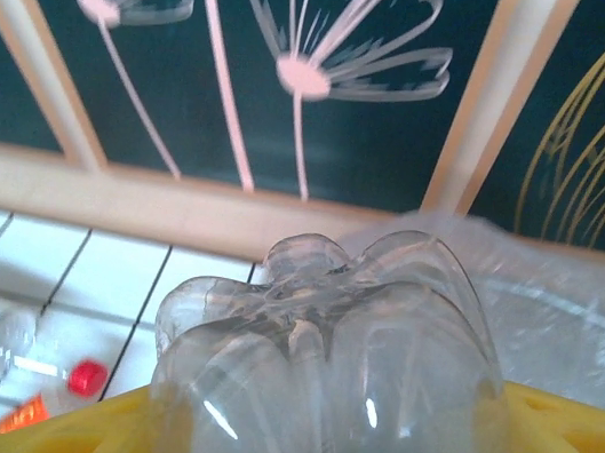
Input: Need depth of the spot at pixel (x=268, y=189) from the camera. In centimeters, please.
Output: 43.8 cm from the camera.
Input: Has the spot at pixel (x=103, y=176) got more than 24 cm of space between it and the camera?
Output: yep
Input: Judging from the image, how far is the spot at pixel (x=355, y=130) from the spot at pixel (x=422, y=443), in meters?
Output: Close to 0.318 m.
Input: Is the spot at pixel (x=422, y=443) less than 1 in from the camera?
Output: nope
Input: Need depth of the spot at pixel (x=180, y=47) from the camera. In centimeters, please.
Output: About 33.5 cm from the camera.
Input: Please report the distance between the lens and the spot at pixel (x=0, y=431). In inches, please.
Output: 13.9 in or so.
